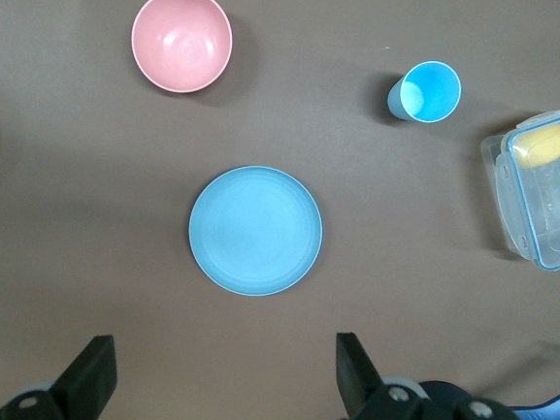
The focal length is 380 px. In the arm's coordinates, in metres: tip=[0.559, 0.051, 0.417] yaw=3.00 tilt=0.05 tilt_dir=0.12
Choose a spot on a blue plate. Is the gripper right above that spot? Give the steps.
Blue plate: pixel (254, 222)
Going straight down, the gripper lands at: (254, 205)
Gap right in the image: about 0.001 m
Gap up in the image: about -0.026 m
Image right, in the arm's axes = (cos(yaw), sin(yaw)) = (cos(3.00), sin(3.00)) = (-0.990, 0.141)
Image up, in the arm's axes = (-sin(yaw), cos(yaw)) = (-0.141, -0.990)
Move = gap right * image right + gap up * image up = 0.001 * (-0.990, 0.141) + (-0.026) * (-0.141, -0.990) = (0.003, 0.026) m
New position = tip + move = (0.559, 0.051) + (0.003, 0.026) = (0.562, 0.077) m
Distance to move = sqrt(0.003^2 + 0.026^2) = 0.026 m
Lined up (within 0.02 m)? 0.026 >= 0.02, so no
